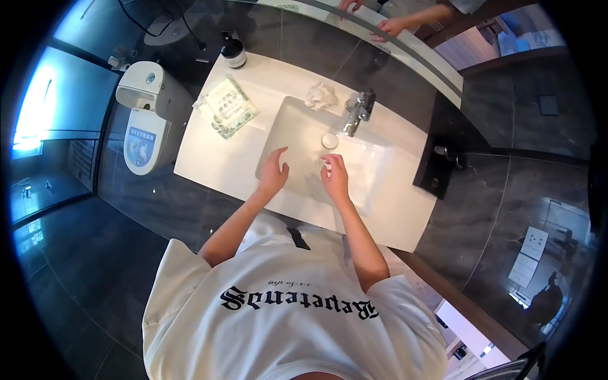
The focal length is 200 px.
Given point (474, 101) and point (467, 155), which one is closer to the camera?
point (467, 155)

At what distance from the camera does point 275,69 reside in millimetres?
597

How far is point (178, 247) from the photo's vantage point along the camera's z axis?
0.308 metres

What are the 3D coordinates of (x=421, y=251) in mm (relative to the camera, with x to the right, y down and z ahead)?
(534, 291, 770)

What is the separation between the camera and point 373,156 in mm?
775

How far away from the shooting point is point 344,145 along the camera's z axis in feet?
2.666

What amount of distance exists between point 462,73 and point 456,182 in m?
0.729

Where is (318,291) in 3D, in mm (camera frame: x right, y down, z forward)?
(18, 171, 294)

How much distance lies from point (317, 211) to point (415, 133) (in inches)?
21.25

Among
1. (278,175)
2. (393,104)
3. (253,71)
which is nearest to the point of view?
(278,175)

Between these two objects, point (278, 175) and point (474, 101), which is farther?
point (474, 101)

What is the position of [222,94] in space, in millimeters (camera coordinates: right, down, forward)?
(-306, -338, 586)

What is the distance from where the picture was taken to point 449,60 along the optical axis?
1.449 m

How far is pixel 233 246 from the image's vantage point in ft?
1.357

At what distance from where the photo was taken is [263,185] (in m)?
0.501

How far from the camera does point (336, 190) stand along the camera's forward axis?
552mm

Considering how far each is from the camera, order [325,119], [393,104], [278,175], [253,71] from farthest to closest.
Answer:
[325,119] > [393,104] > [253,71] > [278,175]

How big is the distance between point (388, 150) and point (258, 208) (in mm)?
588

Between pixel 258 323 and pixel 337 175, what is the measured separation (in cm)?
44.5

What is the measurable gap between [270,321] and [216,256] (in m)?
0.230

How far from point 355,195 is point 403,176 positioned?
23.2cm

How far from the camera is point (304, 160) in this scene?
2.648ft
